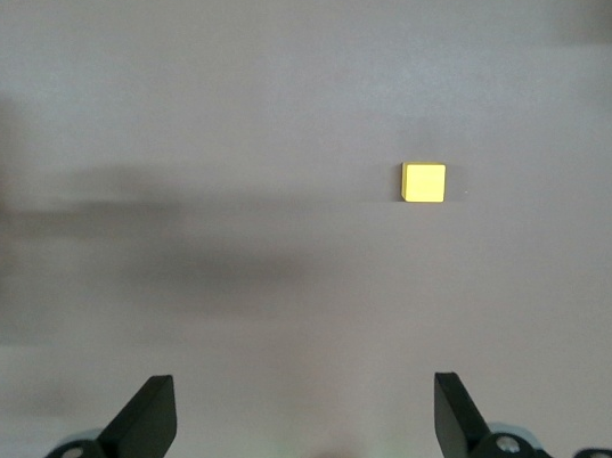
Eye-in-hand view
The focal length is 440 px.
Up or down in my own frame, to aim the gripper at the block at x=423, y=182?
For pointing at the block at x=423, y=182, the required vertical shift in gripper coordinates is up.
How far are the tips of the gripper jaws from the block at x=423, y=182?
The Euclidean distance from the gripper fingertips to the block at x=423, y=182 is 44.7 centimetres.
